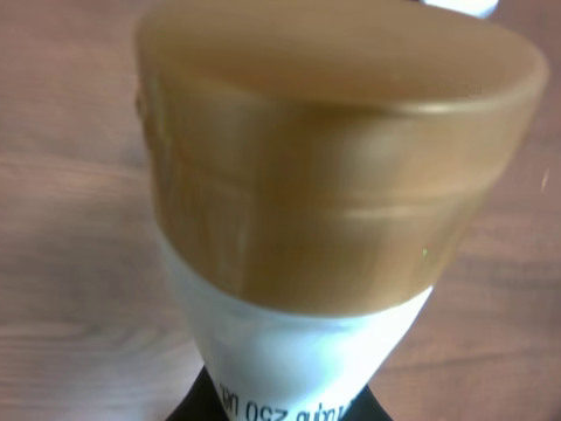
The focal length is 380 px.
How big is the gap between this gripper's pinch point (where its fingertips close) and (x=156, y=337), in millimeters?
346

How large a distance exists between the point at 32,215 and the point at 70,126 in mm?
99

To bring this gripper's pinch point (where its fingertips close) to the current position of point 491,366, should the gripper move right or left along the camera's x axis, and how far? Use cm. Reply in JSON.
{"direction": "right", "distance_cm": 27.4}

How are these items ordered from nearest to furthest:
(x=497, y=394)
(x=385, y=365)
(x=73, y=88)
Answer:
1. (x=73, y=88)
2. (x=385, y=365)
3. (x=497, y=394)

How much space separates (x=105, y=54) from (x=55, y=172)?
13.6 centimetres

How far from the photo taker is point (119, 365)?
39.1 centimetres

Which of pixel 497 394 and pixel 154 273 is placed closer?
pixel 154 273

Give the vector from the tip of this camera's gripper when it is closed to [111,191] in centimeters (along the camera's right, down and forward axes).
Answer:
(-17.4, -5.4, 29.8)

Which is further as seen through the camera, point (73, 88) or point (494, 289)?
point (494, 289)

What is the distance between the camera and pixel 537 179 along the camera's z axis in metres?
0.513

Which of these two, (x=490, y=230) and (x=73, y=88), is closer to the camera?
(x=73, y=88)

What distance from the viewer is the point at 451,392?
18.78 inches

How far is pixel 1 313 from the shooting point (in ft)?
1.207

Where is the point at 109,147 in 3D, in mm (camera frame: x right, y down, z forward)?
(-181, -66, 394)

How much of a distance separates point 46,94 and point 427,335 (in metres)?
0.511

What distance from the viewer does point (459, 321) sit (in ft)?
1.581

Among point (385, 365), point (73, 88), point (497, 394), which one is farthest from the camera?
point (497, 394)

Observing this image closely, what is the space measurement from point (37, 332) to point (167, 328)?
0.128 m

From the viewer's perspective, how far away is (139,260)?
0.398 metres

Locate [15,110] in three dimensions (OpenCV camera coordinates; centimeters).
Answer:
(-26.9, -10.2, 37.5)

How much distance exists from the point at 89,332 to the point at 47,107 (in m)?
0.237

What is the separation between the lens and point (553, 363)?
1.678 feet

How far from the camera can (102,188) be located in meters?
0.392

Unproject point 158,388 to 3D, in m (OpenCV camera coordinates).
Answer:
(-0.131, 0.190, 0.399)

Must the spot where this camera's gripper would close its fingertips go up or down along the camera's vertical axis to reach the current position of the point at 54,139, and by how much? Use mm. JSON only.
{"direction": "up", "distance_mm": 107}

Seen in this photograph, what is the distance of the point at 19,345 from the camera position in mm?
371

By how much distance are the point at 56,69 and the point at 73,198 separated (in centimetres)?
13.5
